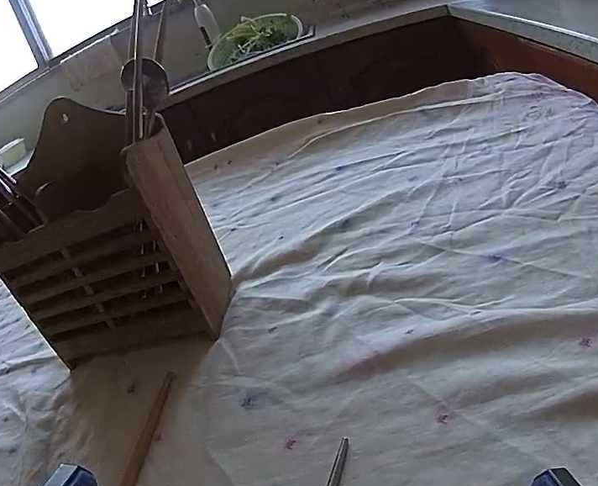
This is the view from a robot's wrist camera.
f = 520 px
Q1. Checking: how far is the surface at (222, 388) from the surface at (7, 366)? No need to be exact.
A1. Estimated: 26 cm.

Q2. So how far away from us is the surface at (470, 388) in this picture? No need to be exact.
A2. 23 cm, roughly.

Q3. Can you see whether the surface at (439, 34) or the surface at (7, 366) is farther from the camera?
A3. The surface at (439, 34), it's more distant.

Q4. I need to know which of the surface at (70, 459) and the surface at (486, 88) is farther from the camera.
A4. I think the surface at (486, 88).

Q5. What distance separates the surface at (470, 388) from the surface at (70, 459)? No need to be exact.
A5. Approximately 24 cm.

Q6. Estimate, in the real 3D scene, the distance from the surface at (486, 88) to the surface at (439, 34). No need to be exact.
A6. I'd say 74 cm.

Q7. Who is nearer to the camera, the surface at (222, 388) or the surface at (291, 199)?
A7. The surface at (222, 388) sits closer.

